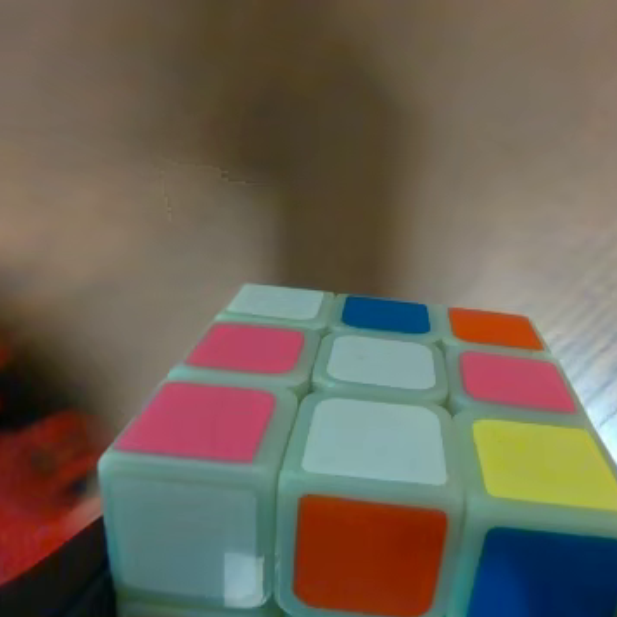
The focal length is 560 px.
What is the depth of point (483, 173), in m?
0.16
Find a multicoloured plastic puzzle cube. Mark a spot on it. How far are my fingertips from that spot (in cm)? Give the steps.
Where the fingertips would meet: pixel (356, 514), depth ≈ 9.5 cm
Multicoloured plastic puzzle cube: pixel (360, 474), depth ≈ 5.9 cm
Forward = object depth - fingertip depth = 5.9 - 9.5 = -3.6 cm
Right of the fingertips ≈ 0.0 cm
Down from the fingertips ≈ -1.8 cm
Distance = sqrt(forward^2 + right^2 + down^2) = sqrt((-3.6)^2 + 0.0^2 + (-1.8)^2) = 4.0 cm
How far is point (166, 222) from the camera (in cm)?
16.7
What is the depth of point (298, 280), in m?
0.17
